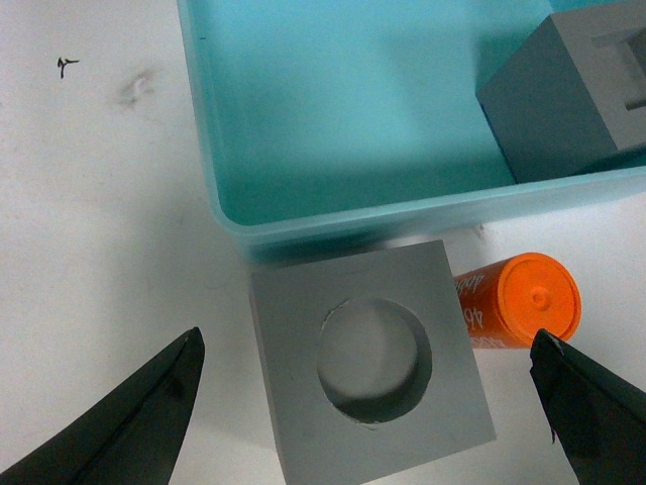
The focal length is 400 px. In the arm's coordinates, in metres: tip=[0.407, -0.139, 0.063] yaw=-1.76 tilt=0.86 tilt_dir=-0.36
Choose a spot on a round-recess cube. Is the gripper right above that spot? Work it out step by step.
Round-recess cube: at (372, 362)
Where the gripper would land: (311, 351)
Error right in the image: about 0.027 m
Error up in the image: about -0.003 m
Image right, in the arm's axes = (cos(yaw), sin(yaw)) = (cos(-1.76), sin(-1.76)) = (-0.188, -0.982)
Image up, in the arm's axes = (-sin(yaw), cos(yaw)) = (0.982, -0.188)
Move = error right * image right + error up * image up = 0.027 * (-0.188, -0.982) + (-0.003) * (0.982, -0.188) = (-0.008, -0.026) m
Target = tip + move = (0.407, -0.139) + (-0.008, -0.026) = (0.399, -0.165) m
Length of the move = sqrt((-0.008)^2 + (-0.026)^2) = 0.027 m
Lined up (within 0.02 m)? 0.027 >= 0.02, so no
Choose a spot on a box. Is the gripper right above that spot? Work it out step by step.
Box: at (343, 121)
Where the gripper would land: (311, 351)
Error right in the image: about 0.032 m
Error up in the image: about 0.159 m
Image right, in the arm's axes = (cos(yaw), sin(yaw)) = (cos(-1.76), sin(-1.76)) = (-0.188, -0.982)
Image up, in the arm's axes = (-sin(yaw), cos(yaw)) = (0.982, -0.188)
Move = error right * image right + error up * image up = 0.032 * (-0.188, -0.982) + 0.159 * (0.982, -0.188) = (0.150, -0.061) m
Target = tip + move = (0.407, -0.139) + (0.150, -0.061) = (0.557, -0.200) m
Length of the move = sqrt(0.150^2 + (-0.061)^2) = 0.162 m
Lined up (within 0.02 m)? 0.162 >= 0.02, so no
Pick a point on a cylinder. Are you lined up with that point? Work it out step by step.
Cylinder: at (520, 304)
Where the gripper would land: (311, 351)
Error right in the image: about 0.097 m
Error up in the image: about 0.024 m
Image right, in the arm's axes = (cos(yaw), sin(yaw)) = (cos(-1.76), sin(-1.76)) = (-0.188, -0.982)
Image up, in the arm's axes = (-sin(yaw), cos(yaw)) = (0.982, -0.188)
Move = error right * image right + error up * image up = 0.097 * (-0.188, -0.982) + 0.024 * (0.982, -0.188) = (0.005, -0.100) m
Target = tip + move = (0.407, -0.139) + (0.005, -0.100) = (0.412, -0.239) m
Length of the move = sqrt(0.005^2 + (-0.100)^2) = 0.100 m
Lined up (within 0.02 m)? 0.100 >= 0.02, so no
